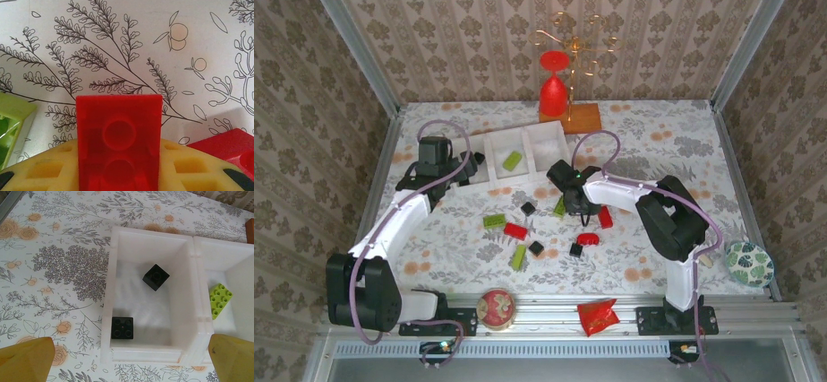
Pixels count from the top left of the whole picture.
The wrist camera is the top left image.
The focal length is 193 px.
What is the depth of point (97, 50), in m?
0.093
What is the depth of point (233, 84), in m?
0.103
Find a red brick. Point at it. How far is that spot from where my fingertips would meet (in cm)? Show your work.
Where the fingertips would meet: pixel (117, 149), depth ≈ 9.3 cm
Red brick: pixel (119, 130), depth ≈ 6.8 cm
Ahead = object depth − fingertip depth = 6.8 − 9.3 = -2.5 cm
Right of the fingertips ≈ 0.0 cm
Down from the fingertips ≈ -1.6 cm
Straight-line distance = √(ahead² + right² + down²) = √((-2.5)² + 0.0² + (-1.6)²) = 3.0 cm
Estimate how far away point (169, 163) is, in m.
0.067
